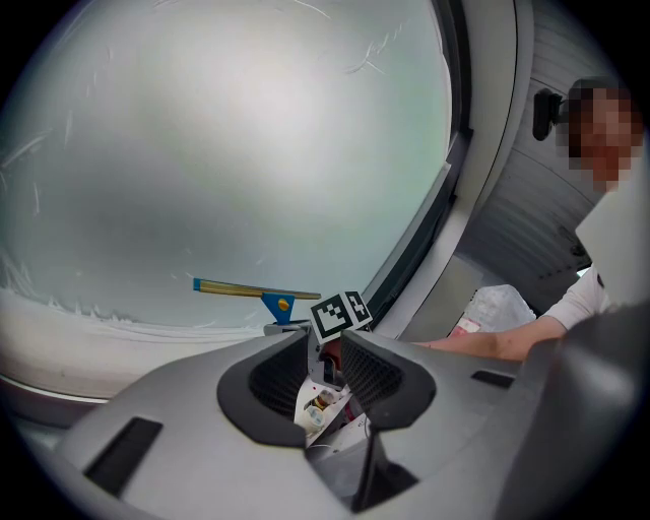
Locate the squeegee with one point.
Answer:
(258, 294)

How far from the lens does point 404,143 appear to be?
370 mm

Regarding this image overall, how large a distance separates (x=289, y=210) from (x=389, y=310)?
167.4cm

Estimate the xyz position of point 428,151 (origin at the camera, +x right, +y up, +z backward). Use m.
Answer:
(0.463, 0.469, -0.518)

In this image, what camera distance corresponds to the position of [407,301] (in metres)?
1.520

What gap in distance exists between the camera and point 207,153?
12.8cm

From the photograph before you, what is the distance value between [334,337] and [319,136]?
1.017 feet

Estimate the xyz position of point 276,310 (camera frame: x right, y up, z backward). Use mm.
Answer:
(-92, -105, -293)

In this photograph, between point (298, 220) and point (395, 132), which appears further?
point (395, 132)

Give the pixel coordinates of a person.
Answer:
[583, 302]

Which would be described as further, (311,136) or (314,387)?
(314,387)

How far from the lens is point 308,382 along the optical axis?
2.606ft

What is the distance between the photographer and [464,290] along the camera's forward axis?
126.0cm

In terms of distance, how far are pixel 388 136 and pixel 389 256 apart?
2.053 feet

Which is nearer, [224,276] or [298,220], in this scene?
[224,276]

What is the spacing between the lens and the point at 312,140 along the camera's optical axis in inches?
8.01

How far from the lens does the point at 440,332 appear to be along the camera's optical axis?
50.56 inches

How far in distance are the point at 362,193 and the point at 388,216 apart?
24.2 cm

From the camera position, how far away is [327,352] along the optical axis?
23.3cm
